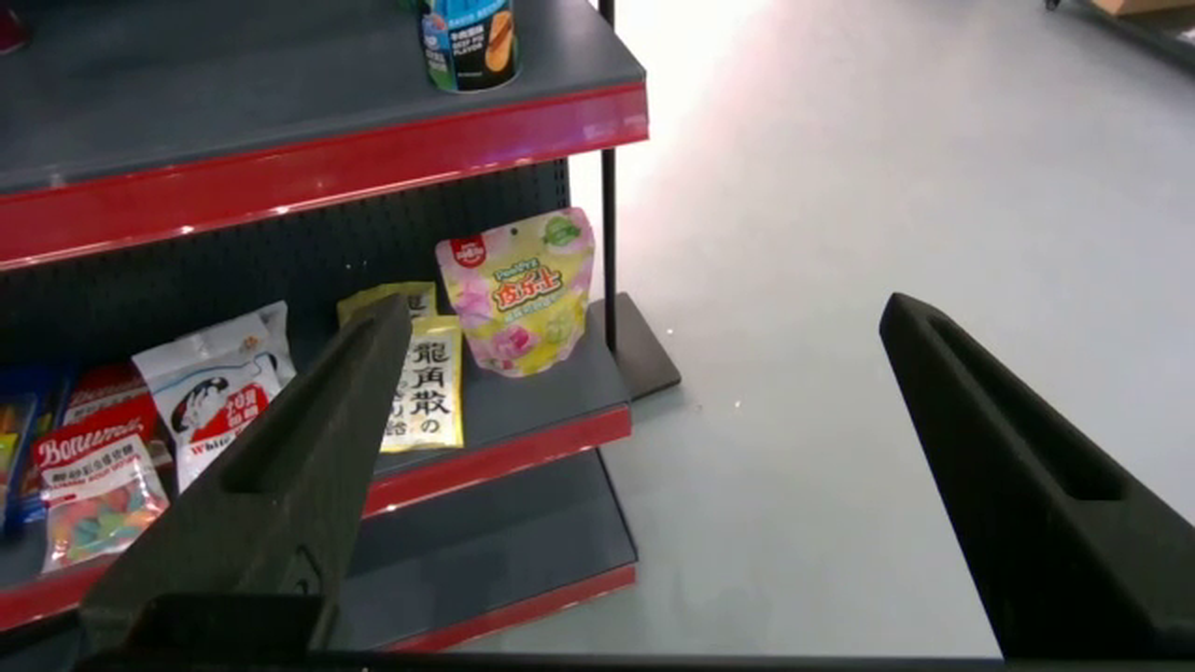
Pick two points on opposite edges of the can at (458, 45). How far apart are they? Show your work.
True span ≈ 6.2 cm
Edge pixels: (422, 45), (518, 45)
Apparent span = 518 − 422 = 96 px
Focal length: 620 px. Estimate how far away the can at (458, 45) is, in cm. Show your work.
Depth = focal length × true span / apparent span = 620 × 6.2 / 96 = 40.0 cm
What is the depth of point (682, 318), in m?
1.61
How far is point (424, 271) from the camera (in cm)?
90.7
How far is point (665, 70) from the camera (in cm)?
232.7
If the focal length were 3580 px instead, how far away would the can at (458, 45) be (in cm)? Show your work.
Depth = focal length × true span / apparent span = 3580 × 6.2 / 96 = 231.2 cm
